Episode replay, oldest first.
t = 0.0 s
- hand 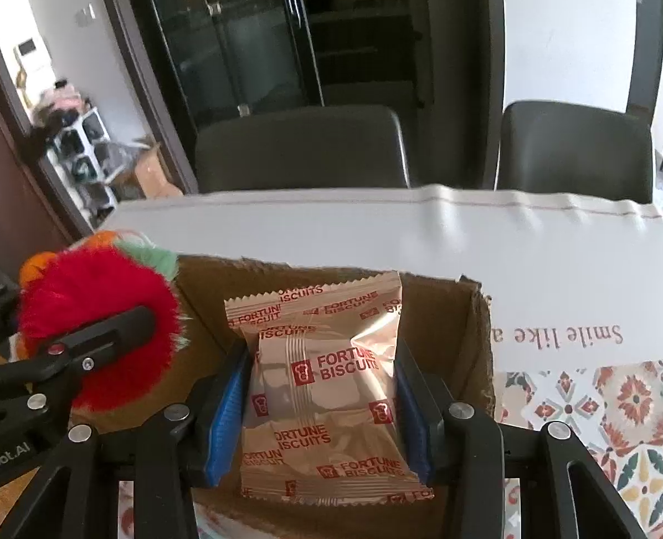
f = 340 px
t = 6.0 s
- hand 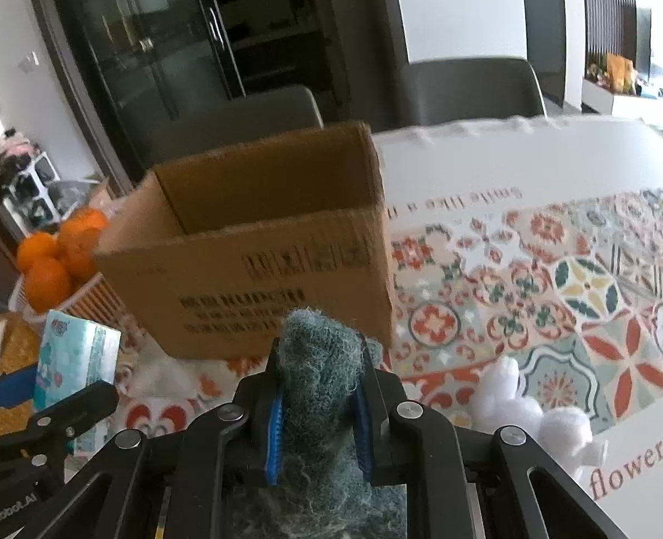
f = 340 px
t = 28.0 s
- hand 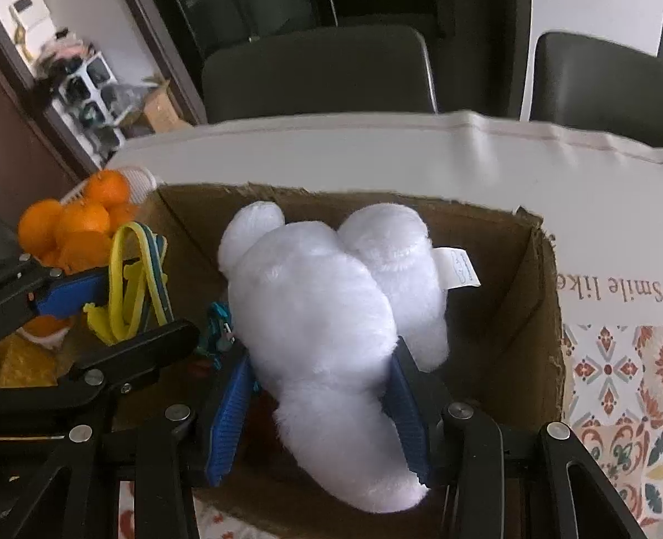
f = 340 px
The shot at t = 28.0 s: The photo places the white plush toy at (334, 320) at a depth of 10.1 cm.
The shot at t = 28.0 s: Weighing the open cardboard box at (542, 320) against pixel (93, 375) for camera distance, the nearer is pixel (93, 375).
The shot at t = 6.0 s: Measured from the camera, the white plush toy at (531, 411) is 18.5 cm away.
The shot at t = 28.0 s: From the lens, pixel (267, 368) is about 10.5 cm away.
